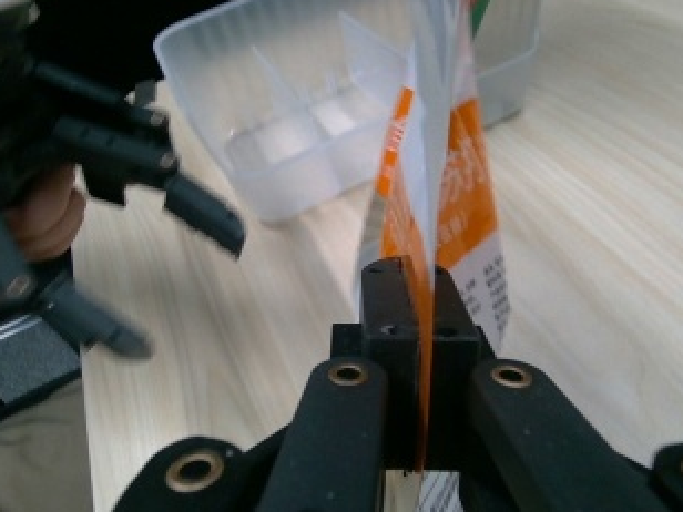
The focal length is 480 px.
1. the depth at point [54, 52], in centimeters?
Roughly 80.8 centimeters.
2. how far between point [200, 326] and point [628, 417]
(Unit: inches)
Roughly 8.7 inches.
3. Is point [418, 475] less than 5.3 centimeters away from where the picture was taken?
No.
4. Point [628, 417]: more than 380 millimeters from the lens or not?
No.
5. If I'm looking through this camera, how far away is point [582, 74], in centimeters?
Roughly 36.8 centimeters.
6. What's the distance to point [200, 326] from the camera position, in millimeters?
Roughly 283 millimeters.
